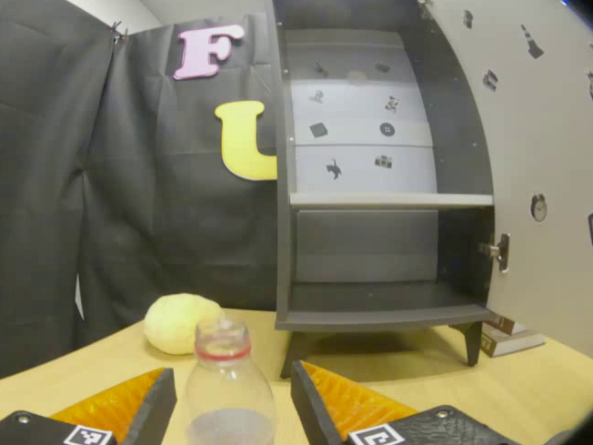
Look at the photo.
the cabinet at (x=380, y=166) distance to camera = 27.8 in
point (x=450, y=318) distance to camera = 15.6 in
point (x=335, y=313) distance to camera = 17.7 in
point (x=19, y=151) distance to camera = 22.1 in
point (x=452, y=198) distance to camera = 16.7 in
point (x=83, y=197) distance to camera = 33.4 in
